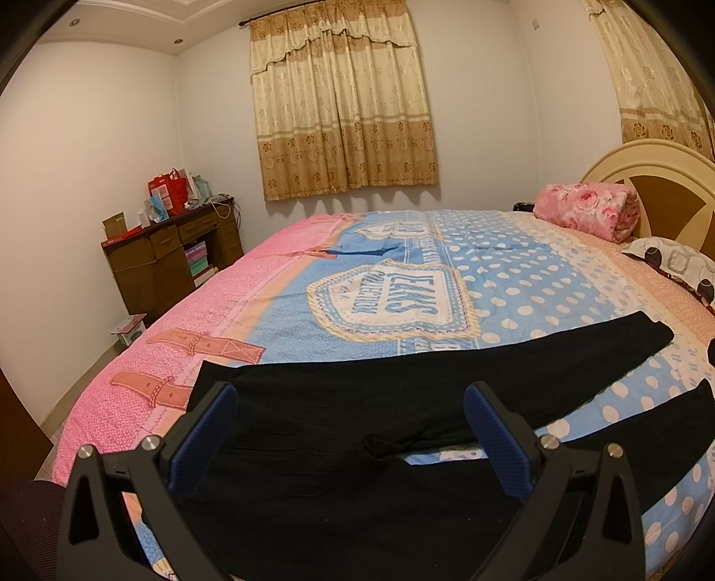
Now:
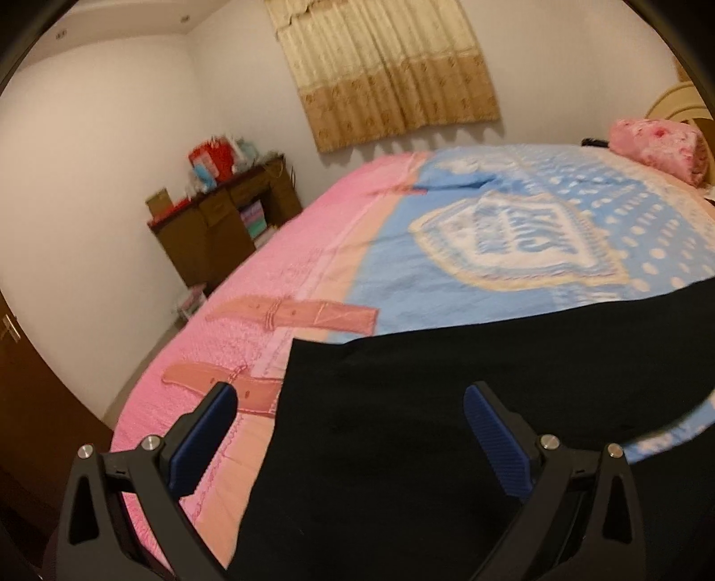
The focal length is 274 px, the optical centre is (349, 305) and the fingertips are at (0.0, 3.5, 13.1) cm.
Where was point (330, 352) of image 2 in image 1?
[227, 372]
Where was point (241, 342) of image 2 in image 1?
[170, 361]
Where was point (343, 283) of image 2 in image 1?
[246, 327]
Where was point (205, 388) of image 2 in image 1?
[144, 389]
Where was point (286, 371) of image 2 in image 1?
[196, 382]
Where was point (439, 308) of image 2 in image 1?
[307, 350]
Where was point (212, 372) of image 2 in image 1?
[149, 379]
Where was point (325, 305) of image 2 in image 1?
[230, 341]
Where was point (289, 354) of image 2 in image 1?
[199, 371]
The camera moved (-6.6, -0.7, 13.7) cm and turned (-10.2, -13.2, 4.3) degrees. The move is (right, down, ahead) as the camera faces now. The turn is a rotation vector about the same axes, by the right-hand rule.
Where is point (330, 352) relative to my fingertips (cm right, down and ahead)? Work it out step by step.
Match in image 1: (227, 372)
Lens distortion: too large to triangulate
Estimated depth ≈ 27.2 cm
Right of the camera = (x - centre x) × depth / focal length = (330 - 349) × 27.2 / 274 = -1.9 cm
Down from the camera = (y - centre y) × depth / focal length = (352 - 305) × 27.2 / 274 = 4.7 cm
Offset = (right, down, depth) - fingertips = (-1.9, 4.7, 27.2) - (0.0, 3.5, 13.1) = (-1.9, 1.2, 14.1) cm
If I closed now, would that point be between the fingertips? no
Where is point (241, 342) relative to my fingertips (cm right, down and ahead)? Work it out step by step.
Match in image 1: (170, 361)
Lens distortion: too large to triangulate
Estimated depth ≈ 31.8 cm
Right of the camera ≈ -13.4 cm
Down from the camera ≈ 4.5 cm
Offset = (right, down, depth) - fingertips = (-13.4, 4.5, 31.8) - (0.0, 3.5, 13.1) = (-13.4, 1.0, 18.7) cm
If I closed now, would that point be between the fingertips? no
